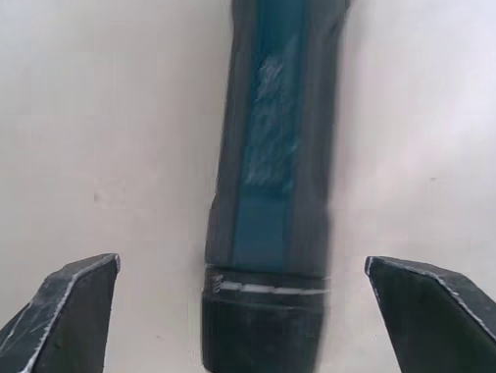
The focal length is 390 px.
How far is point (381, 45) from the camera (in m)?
0.134
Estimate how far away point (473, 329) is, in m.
0.065
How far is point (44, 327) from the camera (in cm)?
6.3
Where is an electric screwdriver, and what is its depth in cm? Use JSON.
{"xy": [264, 291], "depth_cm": 10.5}
